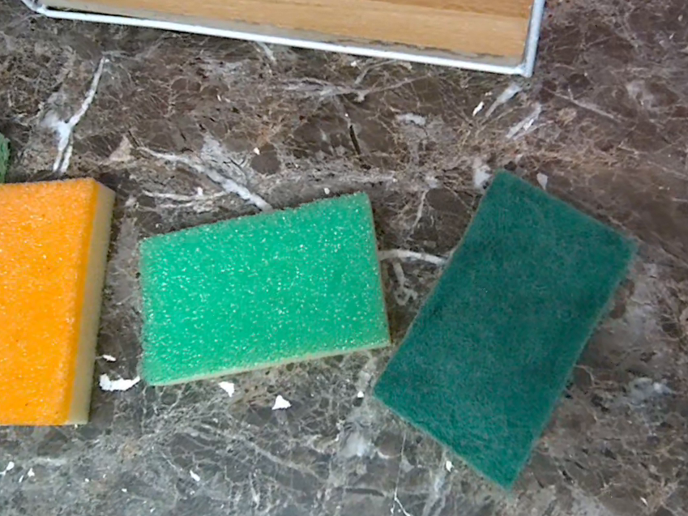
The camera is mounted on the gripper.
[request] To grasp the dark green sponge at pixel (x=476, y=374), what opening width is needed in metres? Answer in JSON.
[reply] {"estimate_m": 0.066}
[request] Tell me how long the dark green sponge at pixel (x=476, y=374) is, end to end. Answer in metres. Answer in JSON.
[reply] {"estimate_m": 0.113}
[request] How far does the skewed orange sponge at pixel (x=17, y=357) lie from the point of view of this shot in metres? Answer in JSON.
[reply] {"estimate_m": 0.265}
